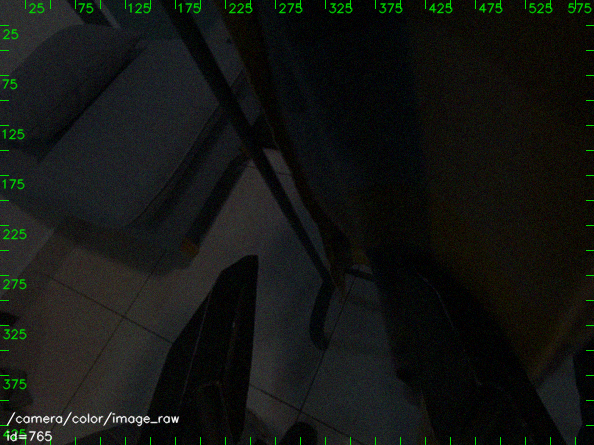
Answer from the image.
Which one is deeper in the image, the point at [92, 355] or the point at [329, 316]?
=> the point at [92, 355]
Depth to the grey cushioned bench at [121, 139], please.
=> roughly 33 inches
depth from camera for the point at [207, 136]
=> roughly 33 inches
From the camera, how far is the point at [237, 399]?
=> roughly 3 inches
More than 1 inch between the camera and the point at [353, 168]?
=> yes
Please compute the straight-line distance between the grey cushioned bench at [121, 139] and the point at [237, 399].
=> roughly 34 inches
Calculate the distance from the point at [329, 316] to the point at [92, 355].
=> roughly 25 inches
